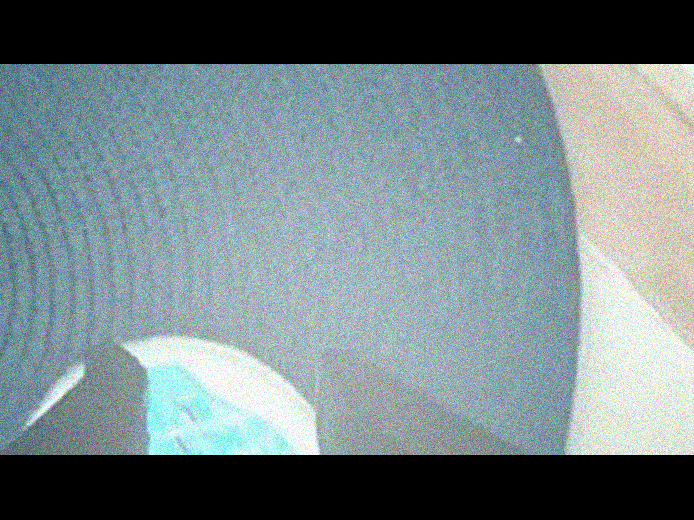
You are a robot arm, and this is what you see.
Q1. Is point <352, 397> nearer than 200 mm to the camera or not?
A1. yes

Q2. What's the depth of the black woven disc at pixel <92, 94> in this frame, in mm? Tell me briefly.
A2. Looks like 225 mm.

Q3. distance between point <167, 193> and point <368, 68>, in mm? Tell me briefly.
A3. 61 mm or so.

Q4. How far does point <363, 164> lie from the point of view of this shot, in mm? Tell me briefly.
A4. About 227 mm from the camera.

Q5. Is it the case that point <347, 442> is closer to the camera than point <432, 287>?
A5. yes

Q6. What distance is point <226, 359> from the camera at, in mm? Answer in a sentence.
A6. Point <226, 359> sits about 203 mm away.

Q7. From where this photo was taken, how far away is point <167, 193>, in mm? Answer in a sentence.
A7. The depth is 225 mm.

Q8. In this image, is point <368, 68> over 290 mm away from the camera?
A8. no

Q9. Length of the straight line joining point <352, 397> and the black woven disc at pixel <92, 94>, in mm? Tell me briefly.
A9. Estimated: 160 mm.

